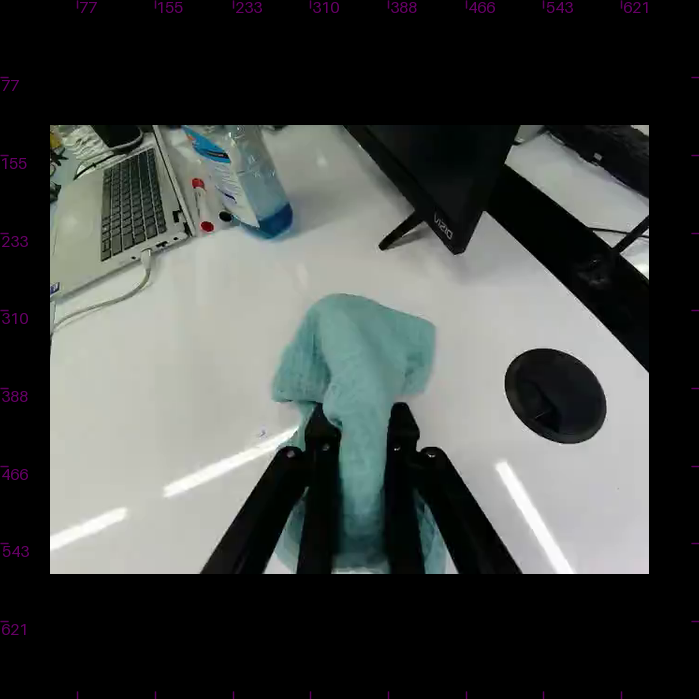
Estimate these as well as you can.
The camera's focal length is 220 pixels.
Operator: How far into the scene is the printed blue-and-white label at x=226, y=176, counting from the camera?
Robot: 9.4 inches.
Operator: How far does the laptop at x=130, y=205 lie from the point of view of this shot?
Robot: 13.7 inches.
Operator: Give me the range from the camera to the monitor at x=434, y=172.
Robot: 8.1 inches.
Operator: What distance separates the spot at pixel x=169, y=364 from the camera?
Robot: 9.8 inches.
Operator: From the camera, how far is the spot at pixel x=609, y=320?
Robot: 9.7 inches.
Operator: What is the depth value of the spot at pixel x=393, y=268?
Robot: 10.8 inches.
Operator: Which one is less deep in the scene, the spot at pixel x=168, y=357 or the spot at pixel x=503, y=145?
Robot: The spot at pixel x=503, y=145.
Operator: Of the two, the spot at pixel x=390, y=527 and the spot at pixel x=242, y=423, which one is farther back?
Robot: The spot at pixel x=242, y=423.
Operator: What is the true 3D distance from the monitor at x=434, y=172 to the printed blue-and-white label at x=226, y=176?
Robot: 8.6 inches.
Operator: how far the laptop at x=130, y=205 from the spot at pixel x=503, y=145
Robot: 20.5 inches.
